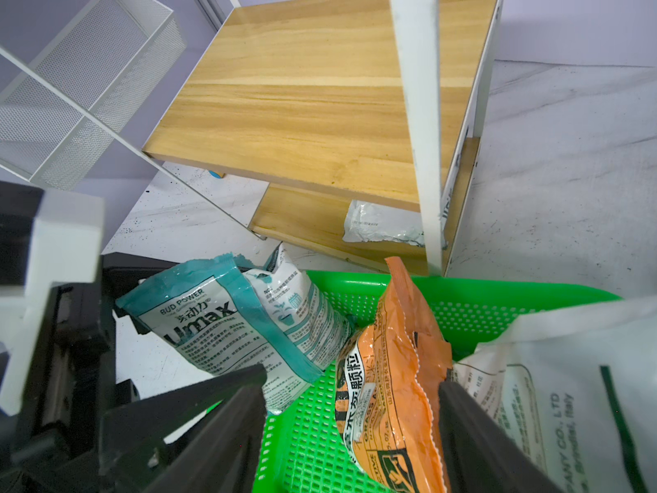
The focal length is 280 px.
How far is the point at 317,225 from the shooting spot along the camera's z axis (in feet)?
1.282

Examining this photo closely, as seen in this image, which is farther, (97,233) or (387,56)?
(387,56)

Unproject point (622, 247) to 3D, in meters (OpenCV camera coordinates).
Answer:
(0.322, 0.001, 0.281)

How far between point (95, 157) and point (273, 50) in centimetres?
37.5

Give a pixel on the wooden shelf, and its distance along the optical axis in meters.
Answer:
[299,106], 0.223 meters

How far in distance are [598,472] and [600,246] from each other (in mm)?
313

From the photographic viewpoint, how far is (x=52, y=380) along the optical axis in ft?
0.466

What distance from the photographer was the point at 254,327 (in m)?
0.230

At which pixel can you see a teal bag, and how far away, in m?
(235, 324), 0.226 m

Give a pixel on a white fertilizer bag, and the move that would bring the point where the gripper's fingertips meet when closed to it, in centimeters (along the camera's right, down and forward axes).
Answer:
[380, 223], offset (5.5, -7.4, 22.4)

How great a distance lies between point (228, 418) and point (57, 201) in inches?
4.34

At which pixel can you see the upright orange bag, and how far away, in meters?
(392,383), 0.179 meters

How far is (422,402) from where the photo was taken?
6.63 inches

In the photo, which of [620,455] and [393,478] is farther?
[393,478]

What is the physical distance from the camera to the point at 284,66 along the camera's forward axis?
25.0 centimetres

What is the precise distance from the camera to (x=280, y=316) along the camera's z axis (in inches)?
9.01

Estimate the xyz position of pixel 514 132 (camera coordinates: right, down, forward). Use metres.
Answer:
(0.265, -0.151, 0.372)

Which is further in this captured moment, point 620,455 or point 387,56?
point 387,56

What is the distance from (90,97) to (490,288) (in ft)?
2.258

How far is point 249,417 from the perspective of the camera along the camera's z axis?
0.294ft

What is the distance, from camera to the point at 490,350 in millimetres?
162
